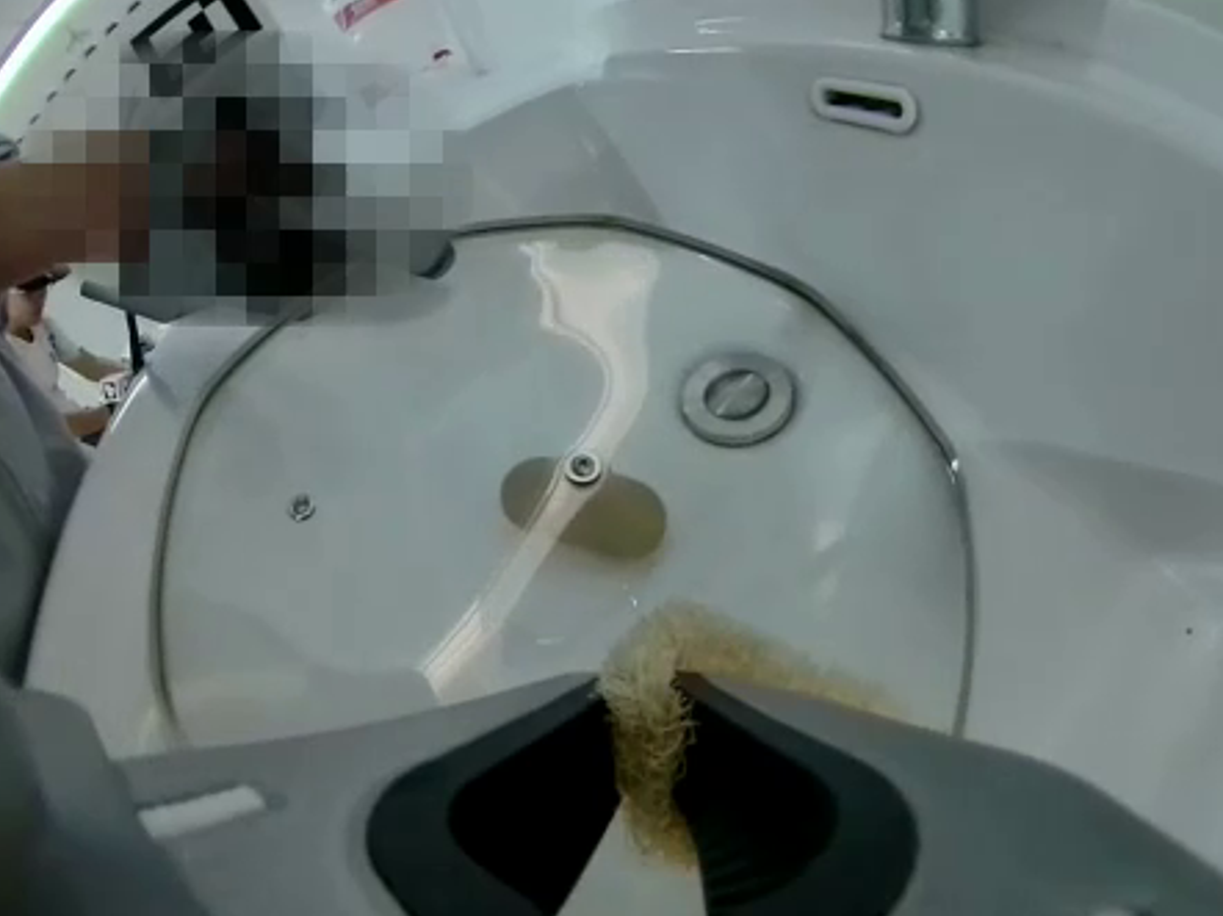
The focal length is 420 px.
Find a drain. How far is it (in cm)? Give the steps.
Pixel: (734, 397)
Endpoints: (682, 399), (795, 399)
Size in the image = 795 - 682 = 113 px
Physical size ≈ 6.1 cm
Distance = focal length * physical size / size in the image = 420 * 6.1 / 113 = 22.7 cm
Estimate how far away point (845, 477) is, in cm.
18.0
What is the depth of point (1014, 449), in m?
0.15
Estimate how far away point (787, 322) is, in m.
0.23
